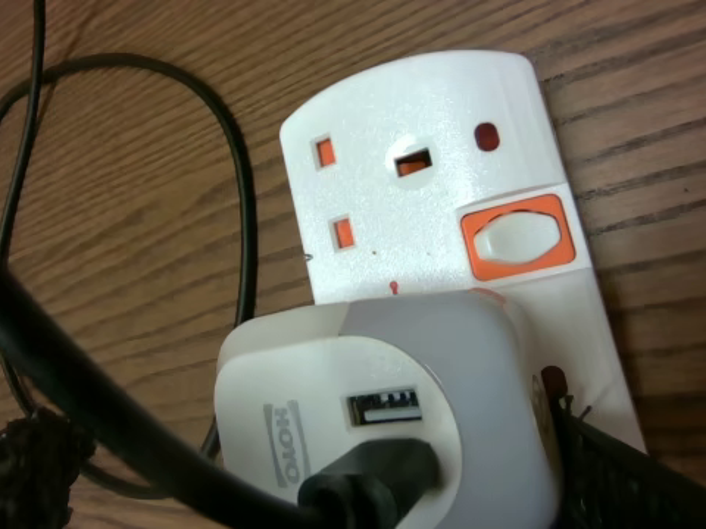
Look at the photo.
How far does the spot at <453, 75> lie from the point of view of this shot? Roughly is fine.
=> Roughly 4 inches.
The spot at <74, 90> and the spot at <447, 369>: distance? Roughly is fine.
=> Roughly 9 inches.
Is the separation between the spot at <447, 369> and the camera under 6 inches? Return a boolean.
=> True
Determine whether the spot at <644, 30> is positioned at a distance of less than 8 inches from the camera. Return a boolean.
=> True
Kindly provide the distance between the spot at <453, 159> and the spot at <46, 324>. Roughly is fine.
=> Roughly 4 inches.
